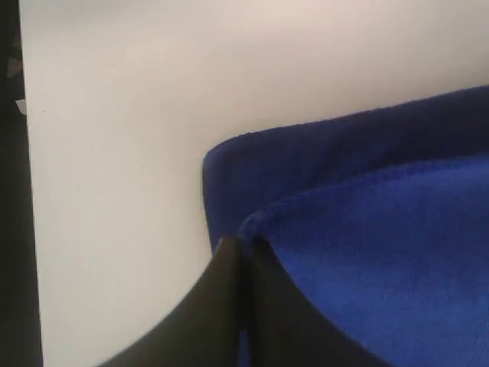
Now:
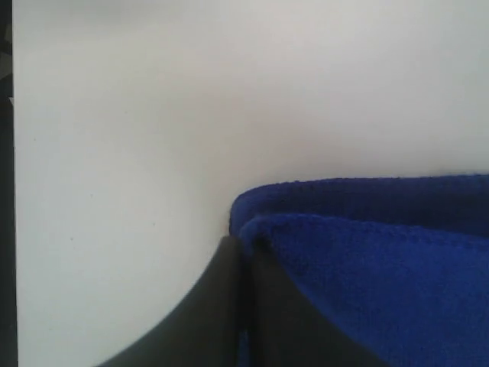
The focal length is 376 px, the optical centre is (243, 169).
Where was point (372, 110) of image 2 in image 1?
[304, 60]
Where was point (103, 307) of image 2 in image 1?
[108, 240]
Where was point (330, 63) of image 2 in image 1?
[272, 28]
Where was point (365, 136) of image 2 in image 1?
[301, 80]
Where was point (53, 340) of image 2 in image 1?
[68, 273]
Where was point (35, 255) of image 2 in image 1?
[51, 205]
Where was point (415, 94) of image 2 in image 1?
[334, 45]
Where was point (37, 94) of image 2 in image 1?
[48, 75]
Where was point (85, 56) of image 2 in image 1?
[85, 42]
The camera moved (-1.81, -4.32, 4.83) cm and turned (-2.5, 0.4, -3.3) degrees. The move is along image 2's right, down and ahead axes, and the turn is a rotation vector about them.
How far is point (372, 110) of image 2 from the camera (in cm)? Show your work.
In image 1: (304, 60)
Lens distortion: small
Corrected for the turn = (304, 60) rotated by (2.5, -0.4, 3.3) degrees = (309, 46)
Disparity in y = 46 − 110 = -64 px
Pixels from centre = 46 − 169 = -123 px
Depth = (focal length × move down − pixels from centre × move ahead) / disparity = (376 × (-4.32) − (-123) × 4.83) / (-64) = (-1624.32 − (-594.09)) / (-64) = -1030.23 / (-64) = 16.1 cm
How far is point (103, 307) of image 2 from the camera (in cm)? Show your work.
In image 1: (108, 240)
Lens distortion: small
Corrected for the turn = (108, 240) rotated by (2.5, -0.4, 3.3) degrees = (103, 215)
Disparity in y = 215 − 307 = -92 px
Pixels from centre = 215 − 169 = 46 px
Depth = (focal length × move down − pixels from centre × move ahead) / disparity = (376 × (-4.32) − 46 × 4.83) / (-92) = (-1624.32 − 222.18) / (-92) = -1846.5 / (-92) = 20.1 cm
